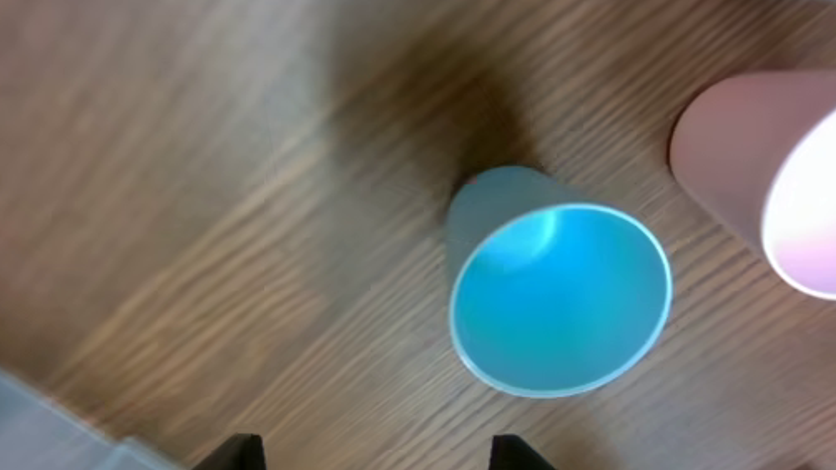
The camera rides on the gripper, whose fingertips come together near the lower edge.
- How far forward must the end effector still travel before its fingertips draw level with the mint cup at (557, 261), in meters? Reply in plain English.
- Only counting the approach direction, the mint cup at (557, 261) is forward of the fingertip plane by 0.160 m.
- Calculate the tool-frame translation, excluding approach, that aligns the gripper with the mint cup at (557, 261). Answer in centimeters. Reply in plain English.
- Aligning the claw with the mint cup at (557, 261) in gripper coordinates takes 8.9 cm to the right and 3.1 cm down.
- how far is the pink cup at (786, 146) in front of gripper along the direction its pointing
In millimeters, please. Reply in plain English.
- Counting only the direction the gripper points, the pink cup at (786, 146) is ahead of the jaw tips by 96 mm.
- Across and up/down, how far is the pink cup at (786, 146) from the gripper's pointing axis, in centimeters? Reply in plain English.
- The sideways and vertical offset from the gripper's axis to the pink cup at (786, 146) is 13.1 cm to the right and 3.7 cm up.
